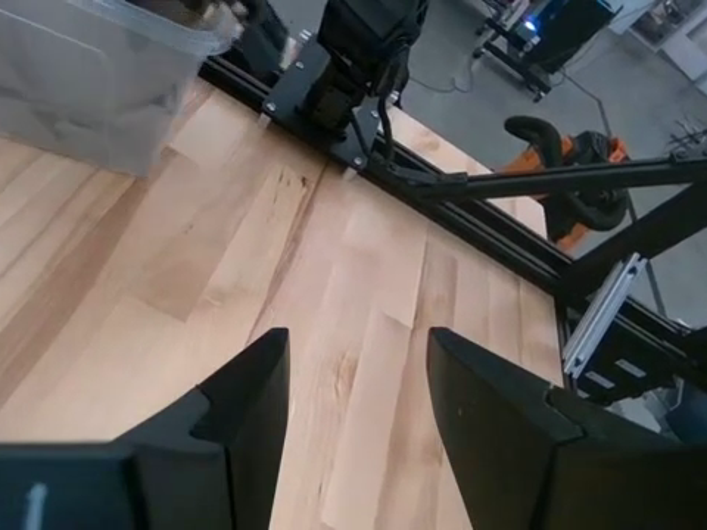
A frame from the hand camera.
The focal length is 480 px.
shallower of the spot at pixel (184, 47) and the spot at pixel (245, 433) ... the spot at pixel (245, 433)
the spot at pixel (430, 315) depth (from camera) ... 485 millimetres
measured distance the spot at pixel (430, 315) to the spot at pixel (90, 367) ... 313 millimetres
larger camera distance the spot at pixel (329, 346) or the spot at pixel (701, 94) ... the spot at pixel (701, 94)
depth of the spot at pixel (177, 170) ... 414 millimetres
